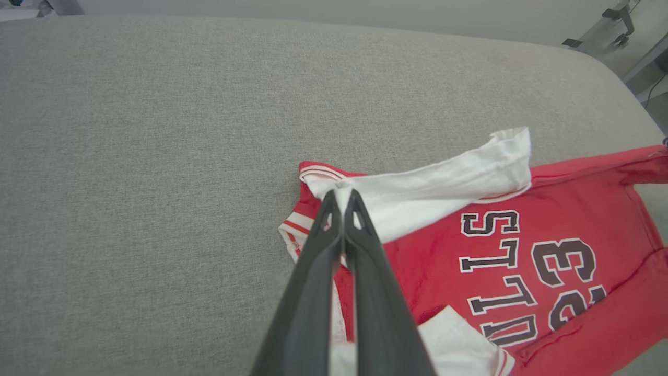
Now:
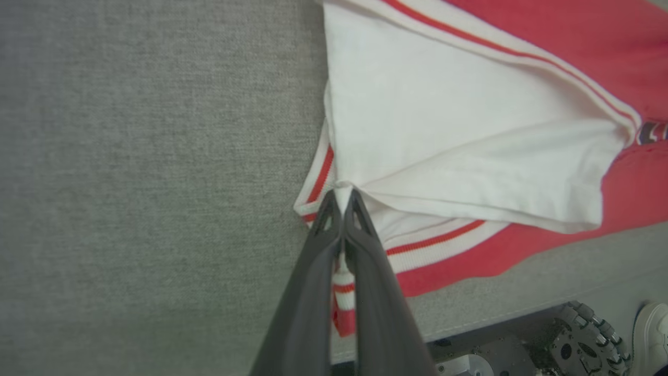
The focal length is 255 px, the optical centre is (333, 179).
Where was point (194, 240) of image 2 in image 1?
out of view
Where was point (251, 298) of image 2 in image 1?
out of view
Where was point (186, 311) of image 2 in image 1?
out of view
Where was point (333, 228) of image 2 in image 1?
on the gripper
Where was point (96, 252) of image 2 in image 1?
out of view
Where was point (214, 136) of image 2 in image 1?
out of view
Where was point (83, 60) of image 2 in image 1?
out of view
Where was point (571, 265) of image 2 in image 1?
out of view
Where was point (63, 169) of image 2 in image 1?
out of view
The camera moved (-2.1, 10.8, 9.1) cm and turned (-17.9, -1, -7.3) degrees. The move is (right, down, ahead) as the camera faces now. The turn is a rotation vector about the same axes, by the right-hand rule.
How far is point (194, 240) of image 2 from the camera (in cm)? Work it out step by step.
Match in image 1: out of view, so can't triangulate
Depth: about 10.0 cm
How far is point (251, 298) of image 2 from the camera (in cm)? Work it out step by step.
Match in image 1: out of view, so can't triangulate
Depth: about 10.7 cm
